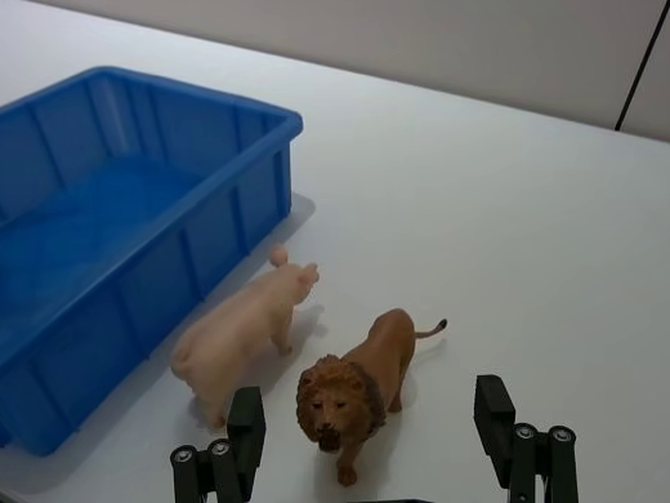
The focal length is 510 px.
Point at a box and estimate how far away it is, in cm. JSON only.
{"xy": [204, 101], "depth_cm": 35.1}
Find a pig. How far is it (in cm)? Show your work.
Location: (250, 338)
Endpoints: (193, 391), (309, 263)
Size in the image = √((309 − 193)² + (391 − 263)²) = 173 px
Real size ≈ 8.6 cm
Distance = focal length × real size ÷ size in the image = 510 × 8.6 ÷ 173 = 25.4 cm
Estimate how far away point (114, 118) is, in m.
0.39
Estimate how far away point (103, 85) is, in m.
0.38
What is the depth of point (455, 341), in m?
0.29
